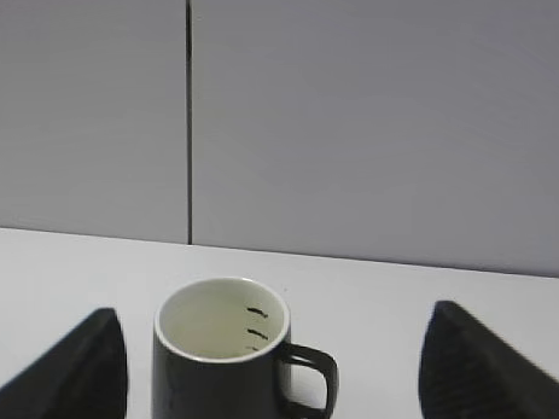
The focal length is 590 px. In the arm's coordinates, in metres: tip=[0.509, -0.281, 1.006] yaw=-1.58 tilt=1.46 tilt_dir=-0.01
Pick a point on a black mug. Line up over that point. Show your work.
Black mug: at (223, 379)
Spot straight below the gripper: below the image
Gap right in the image ≈ -0.031 m
Gap up in the image ≈ 0.142 m
Image right, in the arm's axes = (cos(yaw), sin(yaw)) = (cos(-1.58), sin(-1.58)) = (-0.009, -1.000)
Image up, in the arm's axes = (-sin(yaw), cos(yaw)) = (1.000, -0.009)
Move = gap right × image right + gap up × image up = -0.031 × (-0.009, -1.000) + 0.142 × (1.000, -0.009) = (0.142, 0.030) m
New position = tip + move = (0.509, -0.281) + (0.142, 0.030) = (0.651, -0.251) m
Distance to move = √(0.142² + 0.030²) = 0.145 m
Lined up before the move (within 0.02 m)? 0.145 ≥ 0.02, so no
